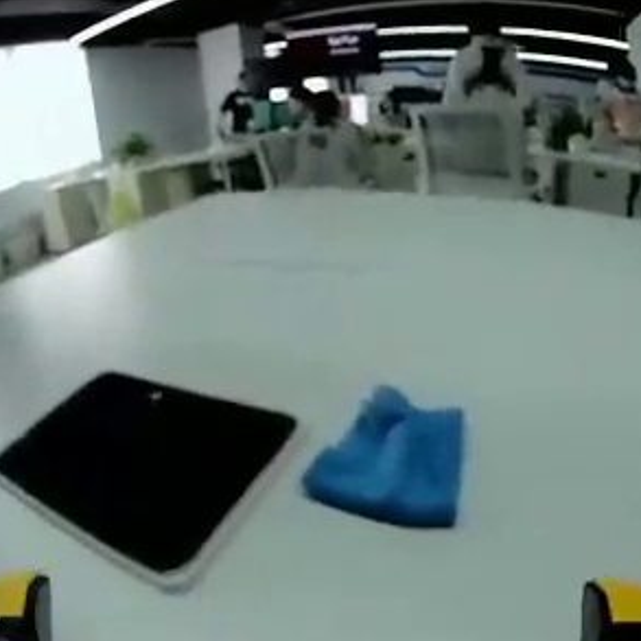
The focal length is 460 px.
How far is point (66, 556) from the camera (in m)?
0.26
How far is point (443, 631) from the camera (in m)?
0.20
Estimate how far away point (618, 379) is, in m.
0.35
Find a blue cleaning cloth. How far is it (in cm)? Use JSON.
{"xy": [394, 467], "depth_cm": 27.9}
